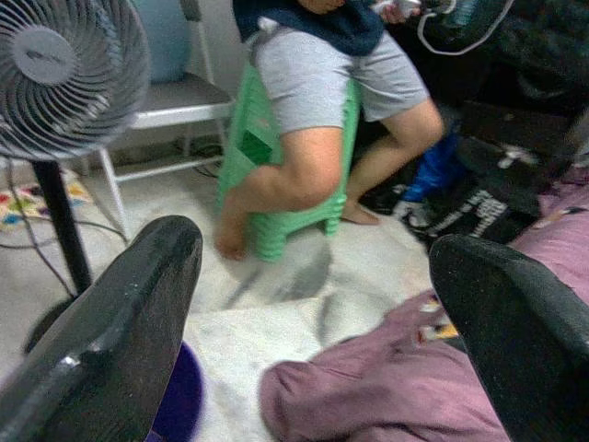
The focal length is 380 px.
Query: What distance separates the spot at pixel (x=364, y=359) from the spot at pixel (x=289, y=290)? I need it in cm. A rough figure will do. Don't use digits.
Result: thirty centimetres
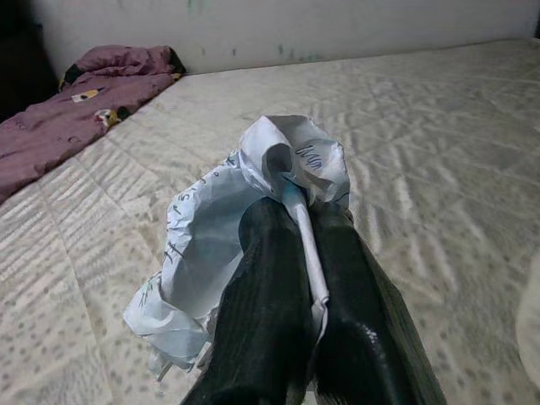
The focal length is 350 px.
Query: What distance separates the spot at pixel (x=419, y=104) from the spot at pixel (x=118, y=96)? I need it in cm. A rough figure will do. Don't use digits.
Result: eighty-nine centimetres
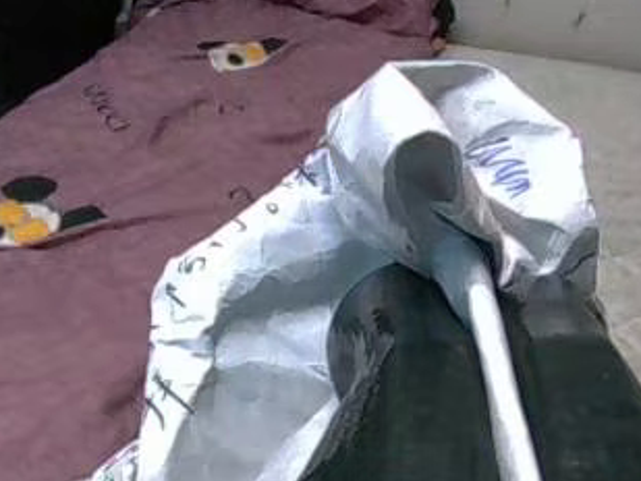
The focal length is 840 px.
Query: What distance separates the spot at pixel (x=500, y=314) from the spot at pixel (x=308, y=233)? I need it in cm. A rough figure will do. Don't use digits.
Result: four centimetres
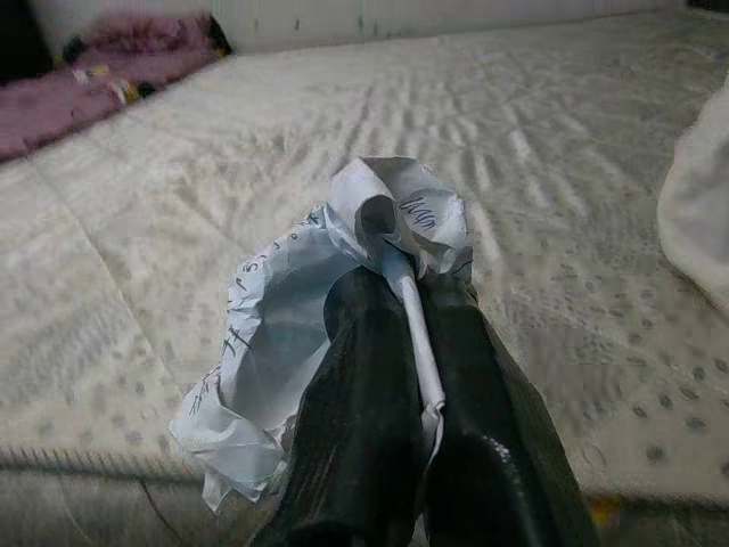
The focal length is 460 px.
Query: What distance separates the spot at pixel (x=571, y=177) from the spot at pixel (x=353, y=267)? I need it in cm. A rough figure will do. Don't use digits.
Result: forty centimetres
